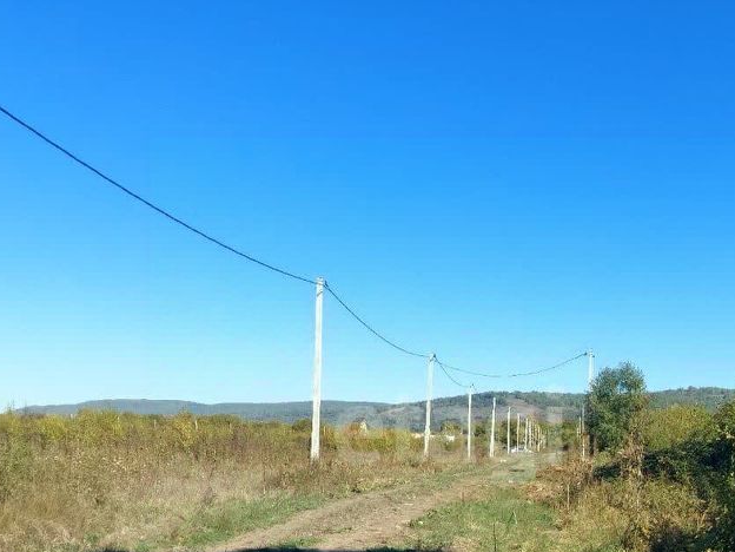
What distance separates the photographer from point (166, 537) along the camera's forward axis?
46.6 ft

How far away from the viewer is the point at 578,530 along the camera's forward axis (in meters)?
14.6

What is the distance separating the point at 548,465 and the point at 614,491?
54.6 feet

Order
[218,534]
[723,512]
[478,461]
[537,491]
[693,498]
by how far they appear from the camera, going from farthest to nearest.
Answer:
1. [478,461]
2. [537,491]
3. [218,534]
4. [693,498]
5. [723,512]

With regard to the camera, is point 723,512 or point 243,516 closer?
point 723,512

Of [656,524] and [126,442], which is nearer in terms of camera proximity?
[656,524]

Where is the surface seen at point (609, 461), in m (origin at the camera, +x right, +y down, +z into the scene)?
(6.80, 5.22, 22.04)

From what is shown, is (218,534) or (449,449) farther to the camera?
(449,449)

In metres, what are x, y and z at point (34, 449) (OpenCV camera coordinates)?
(-6.65, 3.52, 17.03)

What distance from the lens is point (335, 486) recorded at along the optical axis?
24603mm

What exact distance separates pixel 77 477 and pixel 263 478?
319 inches

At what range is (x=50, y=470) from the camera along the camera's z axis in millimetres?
15921

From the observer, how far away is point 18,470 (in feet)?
49.3

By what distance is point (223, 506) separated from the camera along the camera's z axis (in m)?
18.7

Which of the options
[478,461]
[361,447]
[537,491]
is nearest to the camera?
[537,491]

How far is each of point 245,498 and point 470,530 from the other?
23.9 feet

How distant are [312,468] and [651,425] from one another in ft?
34.9

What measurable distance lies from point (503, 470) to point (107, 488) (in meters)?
27.4

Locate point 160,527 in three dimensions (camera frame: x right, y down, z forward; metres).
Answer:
(-3.74, 4.61, 15.17)

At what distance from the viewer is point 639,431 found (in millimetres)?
19461

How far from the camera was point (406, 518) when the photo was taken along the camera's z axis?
17.4 meters

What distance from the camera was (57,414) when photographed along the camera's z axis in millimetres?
39793

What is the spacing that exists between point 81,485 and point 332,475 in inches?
419
